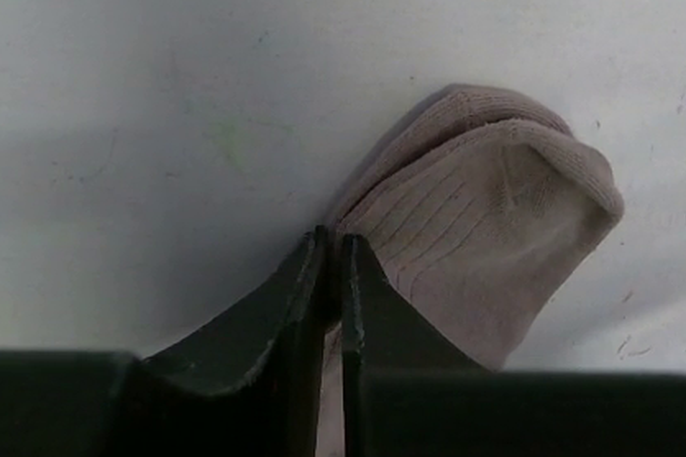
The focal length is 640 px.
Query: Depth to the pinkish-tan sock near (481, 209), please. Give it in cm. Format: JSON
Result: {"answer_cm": 16.7}
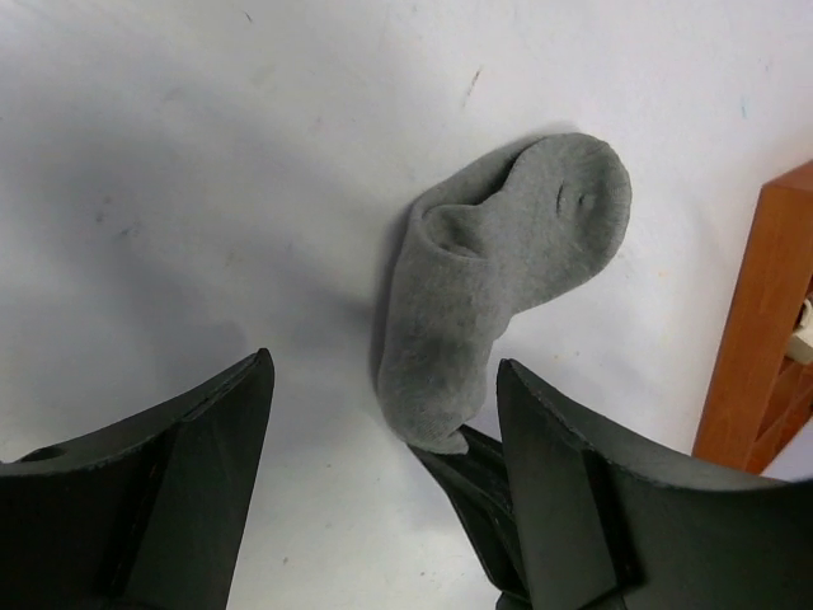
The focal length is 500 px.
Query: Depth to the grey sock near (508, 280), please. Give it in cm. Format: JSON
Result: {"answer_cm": 21.1}
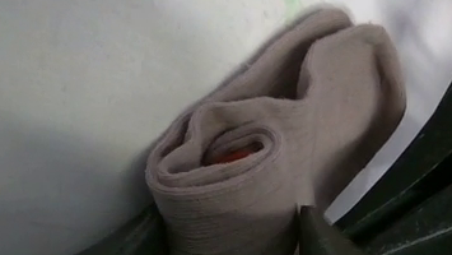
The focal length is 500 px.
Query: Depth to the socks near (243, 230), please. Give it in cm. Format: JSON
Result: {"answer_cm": 13.6}
